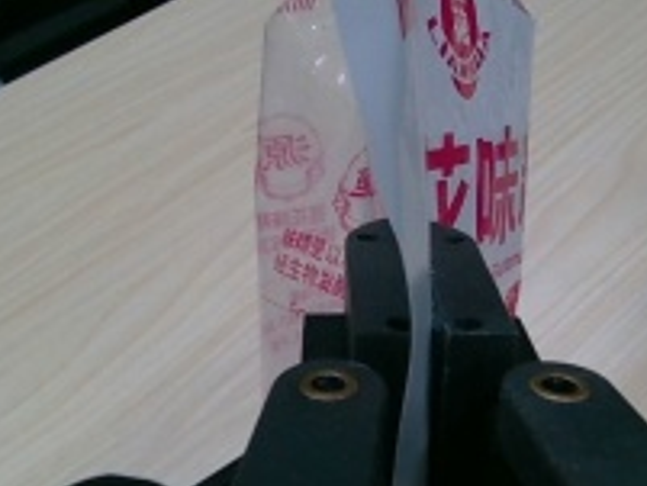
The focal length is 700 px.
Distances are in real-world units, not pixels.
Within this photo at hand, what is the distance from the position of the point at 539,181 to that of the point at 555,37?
4.93 inches

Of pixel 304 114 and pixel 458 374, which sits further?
pixel 304 114

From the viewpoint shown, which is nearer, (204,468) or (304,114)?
(304,114)

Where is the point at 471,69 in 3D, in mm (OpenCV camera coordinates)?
(26, -31, 124)

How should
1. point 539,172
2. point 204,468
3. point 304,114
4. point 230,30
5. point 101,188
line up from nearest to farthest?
point 304,114 → point 204,468 → point 539,172 → point 101,188 → point 230,30

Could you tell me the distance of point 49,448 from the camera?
0.284m

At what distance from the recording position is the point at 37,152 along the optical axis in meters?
0.421

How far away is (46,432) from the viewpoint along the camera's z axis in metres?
0.289

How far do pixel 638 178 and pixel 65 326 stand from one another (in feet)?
0.912

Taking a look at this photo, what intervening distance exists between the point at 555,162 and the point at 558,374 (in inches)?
11.42

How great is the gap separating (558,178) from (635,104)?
2.80 inches

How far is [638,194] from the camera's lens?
1.056 feet

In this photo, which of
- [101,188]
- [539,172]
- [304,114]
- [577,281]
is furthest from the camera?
[101,188]

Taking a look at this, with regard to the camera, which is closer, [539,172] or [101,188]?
[539,172]

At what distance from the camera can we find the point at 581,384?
2.88 inches

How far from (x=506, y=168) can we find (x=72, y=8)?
186.4 centimetres

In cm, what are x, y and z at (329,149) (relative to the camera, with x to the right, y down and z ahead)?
(0.2, -2.0, 15.0)

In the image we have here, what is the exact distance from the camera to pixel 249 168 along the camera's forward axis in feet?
1.245

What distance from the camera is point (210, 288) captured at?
0.328 metres

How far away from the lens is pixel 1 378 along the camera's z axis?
1.026 feet

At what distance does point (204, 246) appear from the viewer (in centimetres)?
34.7

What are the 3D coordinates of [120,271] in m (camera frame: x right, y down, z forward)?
(-0.098, 0.014, 0.344)

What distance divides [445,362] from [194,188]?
1.014 ft
